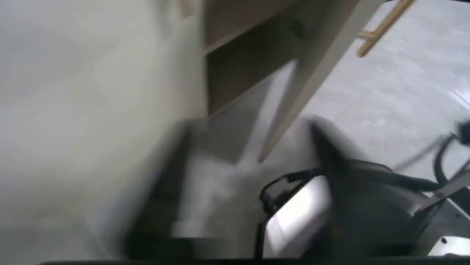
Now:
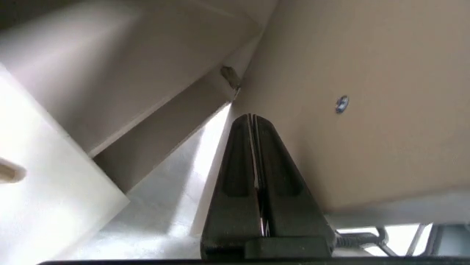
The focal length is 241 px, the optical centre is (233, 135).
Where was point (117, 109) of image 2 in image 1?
[226, 25]
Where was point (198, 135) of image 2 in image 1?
[267, 88]
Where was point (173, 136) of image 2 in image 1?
[249, 79]
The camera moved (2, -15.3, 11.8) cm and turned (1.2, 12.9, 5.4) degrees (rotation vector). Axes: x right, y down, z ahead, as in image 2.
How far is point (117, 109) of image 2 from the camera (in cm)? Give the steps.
Match in image 1: (226, 25)
Lens distortion: small
Without the rotation = (226, 25) rotated by (-1.2, -12.9, -5.4) degrees = (160, 31)
Shift in y = 31 − 109 = -78 px
Pixels from centre = 31 − 135 = -104 px
Depth = (focal length × move down − pixels from centre × move ahead) ÷ shift = (241 × (-15.3) − (-104) × 11.8) ÷ (-78) = (-3687.3 − (-1227.2)) ÷ (-78) = -2460.1 ÷ (-78) = 31.5 cm
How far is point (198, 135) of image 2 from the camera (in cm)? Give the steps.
Match in image 1: (267, 88)
Lens distortion: small
Without the rotation = (267, 88) rotated by (-1.2, -12.9, -5.4) degrees = (208, 93)
Shift in y = 93 − 135 = -42 px
Pixels from centre = 93 − 135 = -42 px
Depth = (focal length × move down − pixels from centre × move ahead) ÷ shift = (241 × (-15.3) − (-42) × 11.8) ÷ (-42) = (-3687.3 − (-495.6)) ÷ (-42) = -3191.7 ÷ (-42) = 76.0 cm
